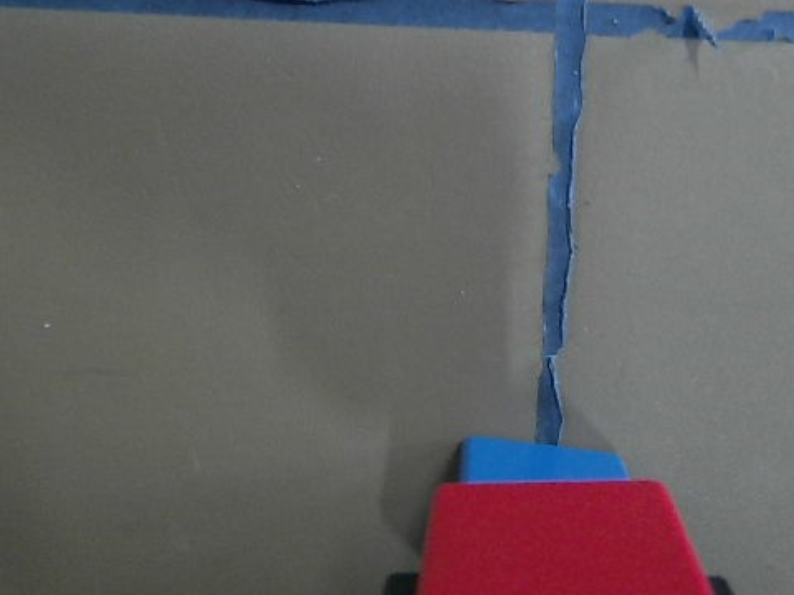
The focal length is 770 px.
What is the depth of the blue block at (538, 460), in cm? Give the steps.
True size ≈ 5.1 cm
Edges: (459, 460), (621, 460)
Size in the image = 621 - 459 = 162 px
Depth = focal length * true size / size in the image = 770 * 5.1 / 162 = 24.2 cm
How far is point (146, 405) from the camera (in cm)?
23.8
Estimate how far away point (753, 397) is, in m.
0.245
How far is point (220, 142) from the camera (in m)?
0.231
